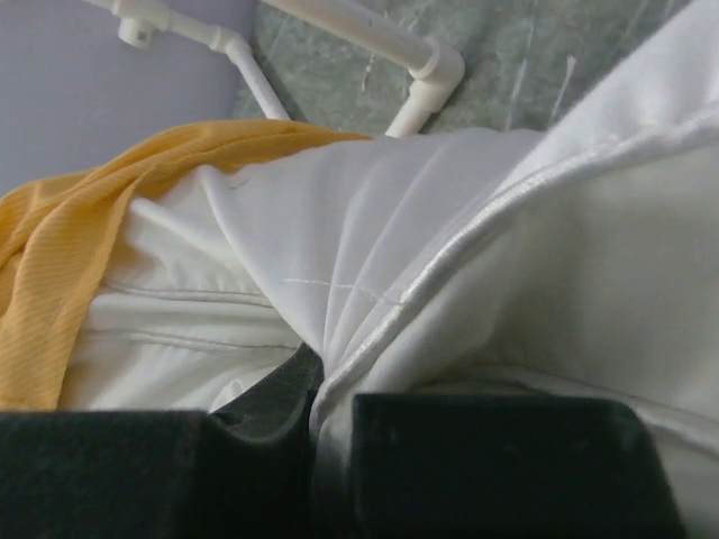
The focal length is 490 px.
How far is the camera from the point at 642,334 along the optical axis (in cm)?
9.9

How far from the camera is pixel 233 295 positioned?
0.517 ft

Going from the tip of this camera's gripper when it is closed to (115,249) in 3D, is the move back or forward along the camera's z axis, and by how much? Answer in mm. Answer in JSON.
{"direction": "forward", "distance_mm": 28}

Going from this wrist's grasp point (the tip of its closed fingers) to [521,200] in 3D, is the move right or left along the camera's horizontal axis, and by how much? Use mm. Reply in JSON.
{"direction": "right", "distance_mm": 33}

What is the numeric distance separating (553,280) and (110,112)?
699 millimetres

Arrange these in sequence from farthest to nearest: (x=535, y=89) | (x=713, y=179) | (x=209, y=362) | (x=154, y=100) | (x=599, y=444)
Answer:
1. (x=154, y=100)
2. (x=535, y=89)
3. (x=209, y=362)
4. (x=713, y=179)
5. (x=599, y=444)

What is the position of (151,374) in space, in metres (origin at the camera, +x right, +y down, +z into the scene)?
(-0.070, 0.035, 0.165)

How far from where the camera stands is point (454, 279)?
9.4 cm

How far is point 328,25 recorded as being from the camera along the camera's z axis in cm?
33.1

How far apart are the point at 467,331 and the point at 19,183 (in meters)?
0.70

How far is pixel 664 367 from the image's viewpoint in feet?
0.33

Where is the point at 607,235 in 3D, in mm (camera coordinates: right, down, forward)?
(48, -7, 93)

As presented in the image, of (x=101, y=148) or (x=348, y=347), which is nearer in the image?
(x=348, y=347)

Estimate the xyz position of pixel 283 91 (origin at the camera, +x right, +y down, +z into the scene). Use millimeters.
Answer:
(-98, -231, 633)

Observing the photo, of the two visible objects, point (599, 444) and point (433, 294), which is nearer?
point (599, 444)

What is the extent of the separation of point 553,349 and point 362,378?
0.04 m

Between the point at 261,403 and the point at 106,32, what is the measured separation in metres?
0.69

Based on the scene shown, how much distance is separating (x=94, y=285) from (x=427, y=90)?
1.075 feet

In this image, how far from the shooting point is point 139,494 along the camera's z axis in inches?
1.18

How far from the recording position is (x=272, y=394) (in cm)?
8.7

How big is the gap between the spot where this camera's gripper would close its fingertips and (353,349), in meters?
0.05

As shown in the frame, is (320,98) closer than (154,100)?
Yes

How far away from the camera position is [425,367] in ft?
0.32

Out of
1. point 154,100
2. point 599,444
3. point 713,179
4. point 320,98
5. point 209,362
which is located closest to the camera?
point 599,444

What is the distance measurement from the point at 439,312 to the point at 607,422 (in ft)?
0.20

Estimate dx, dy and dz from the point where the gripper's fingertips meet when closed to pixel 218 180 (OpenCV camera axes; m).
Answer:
(-0.047, -0.050, 0.025)

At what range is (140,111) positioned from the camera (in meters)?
0.68
